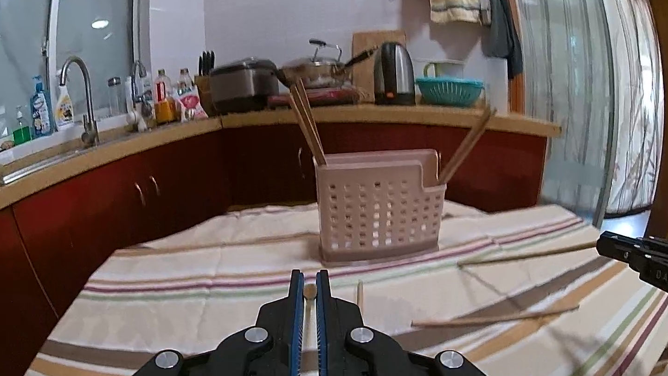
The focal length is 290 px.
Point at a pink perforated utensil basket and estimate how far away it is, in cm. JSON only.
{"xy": [380, 203], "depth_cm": 36.5}
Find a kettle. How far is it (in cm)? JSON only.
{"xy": [393, 67], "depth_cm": 82.7}
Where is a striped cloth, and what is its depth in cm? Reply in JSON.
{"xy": [184, 291], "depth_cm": 36.0}
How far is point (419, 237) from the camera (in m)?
0.396
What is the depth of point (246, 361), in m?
0.064
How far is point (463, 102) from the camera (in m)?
0.916
